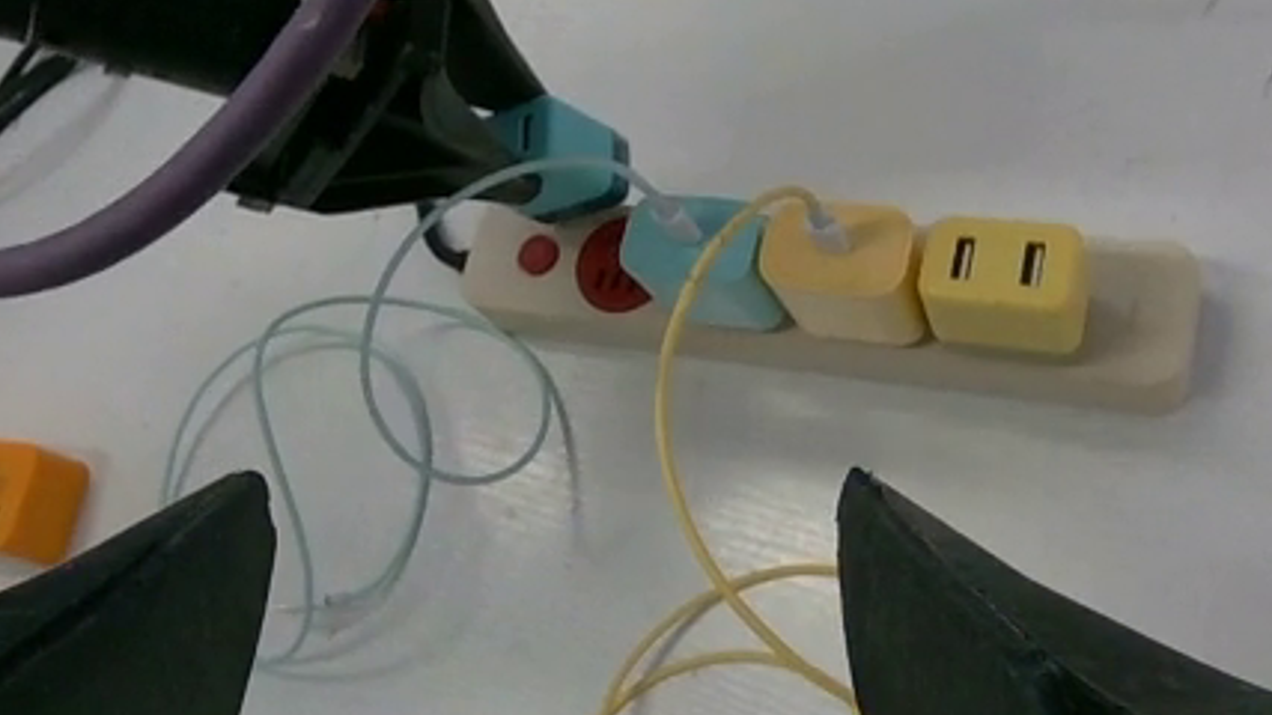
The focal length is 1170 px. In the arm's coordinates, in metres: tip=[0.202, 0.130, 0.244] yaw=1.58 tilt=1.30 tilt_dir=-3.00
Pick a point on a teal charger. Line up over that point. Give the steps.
Teal charger: at (734, 299)
Going straight down, the gripper lands at: (920, 702)
Gap right in the image ≈ -0.035 m
Gap up in the image ≈ 0.117 m
Image right, in the arm's axes = (cos(yaw), sin(yaw)) = (cos(1.58), sin(1.58)) = (-0.009, 1.000)
Image up, in the arm's axes = (-sin(yaw), cos(yaw)) = (-1.000, -0.009)
Move = gap right × image right + gap up × image up = -0.035 × (-0.009, 1.000) + 0.117 × (-1.000, -0.009) = (-0.117, -0.036) m
New position = tip + move = (0.202, 0.130) + (-0.117, -0.036) = (0.085, 0.094) m
Distance to move = √((-0.117)² + (-0.036)²) = 0.122 m
Lined up before the move (within 0.02 m)? 0.122 ≥ 0.02, so no
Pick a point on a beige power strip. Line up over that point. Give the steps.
Beige power strip: at (537, 278)
Going straight down, the gripper lands at: (920, 702)
Gap right in the image ≈ -0.118 m
Gap up in the image ≈ 0.153 m
Image right, in the arm's axes = (cos(yaw), sin(yaw)) = (cos(1.58), sin(1.58)) = (-0.009, 1.000)
Image up, in the arm's axes = (-sin(yaw), cos(yaw)) = (-1.000, -0.009)
Move = gap right × image right + gap up × image up = -0.118 × (-0.009, 1.000) + 0.153 × (-1.000, -0.009) = (-0.152, -0.119) m
New position = tip + move = (0.202, 0.130) + (-0.152, -0.119) = (0.050, 0.011) m
Distance to move = √((-0.152)² + (-0.119)²) = 0.193 m
Lined up before the move (within 0.02 m)? 0.193 ≥ 0.02, so no
